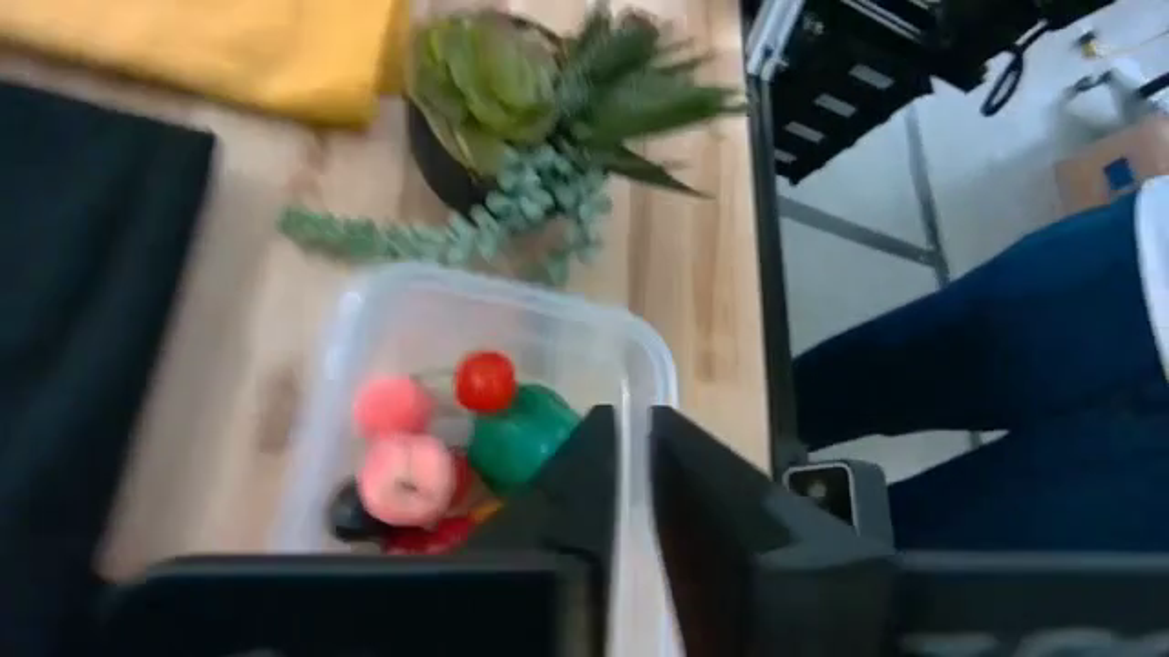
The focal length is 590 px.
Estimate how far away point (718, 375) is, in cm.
33.7
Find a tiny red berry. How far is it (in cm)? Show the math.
Position in the image: (486, 380)
Opposite edges: (484, 351), (484, 413)
Size in the image = 413 - 351 = 62 px
True size ≈ 2.4 cm
Depth = focal length * true size / size in the image = 590 * 2.4 / 62 = 22.8 cm
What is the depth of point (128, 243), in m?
0.220
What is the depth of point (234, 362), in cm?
23.5
